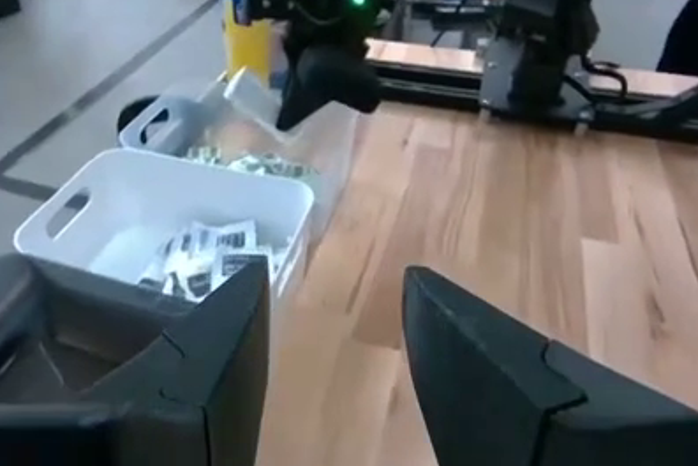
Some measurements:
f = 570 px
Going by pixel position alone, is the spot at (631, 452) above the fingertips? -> no
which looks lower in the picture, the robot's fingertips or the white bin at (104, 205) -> the robot's fingertips
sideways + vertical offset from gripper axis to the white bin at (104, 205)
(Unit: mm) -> 175mm to the left, 118mm down
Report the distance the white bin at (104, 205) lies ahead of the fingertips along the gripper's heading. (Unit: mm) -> ~368mm
